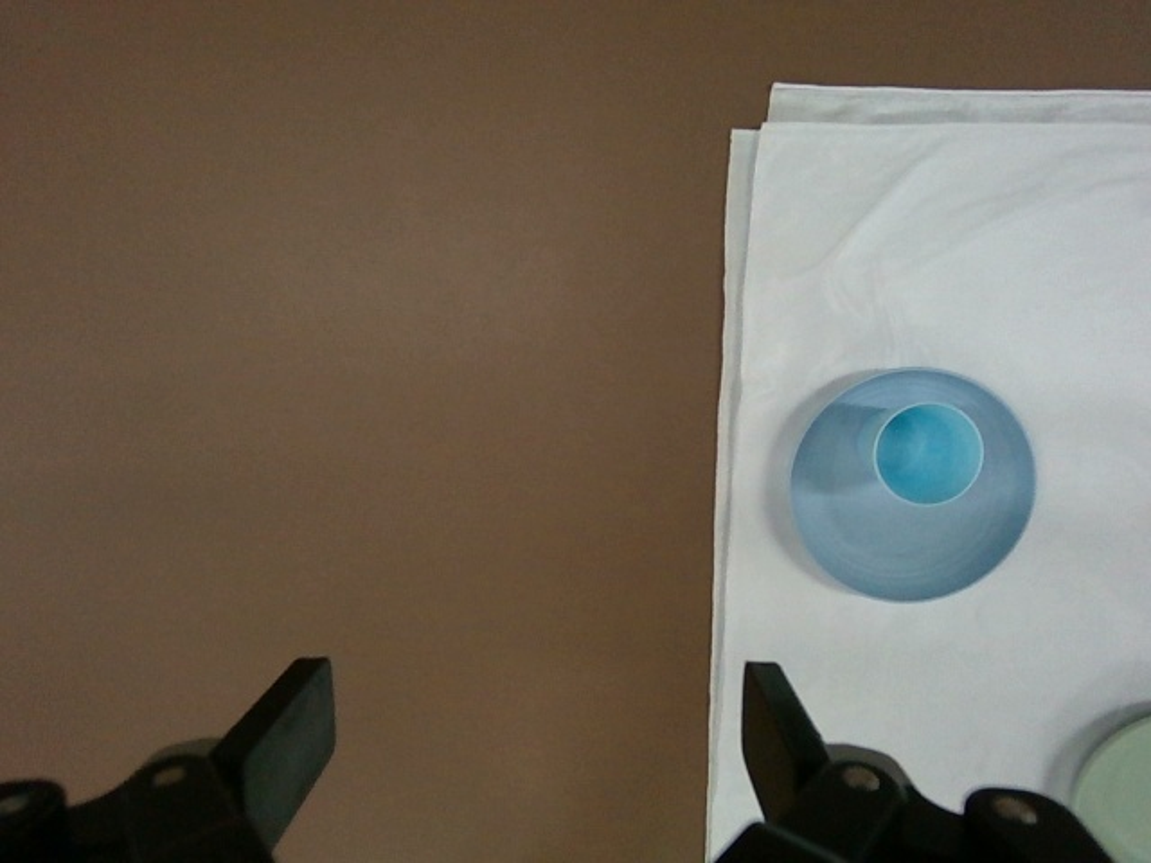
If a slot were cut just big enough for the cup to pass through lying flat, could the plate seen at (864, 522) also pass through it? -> No
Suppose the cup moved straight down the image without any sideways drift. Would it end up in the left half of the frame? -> No
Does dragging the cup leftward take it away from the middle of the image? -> No
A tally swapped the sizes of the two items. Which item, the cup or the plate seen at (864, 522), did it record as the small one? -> The plate
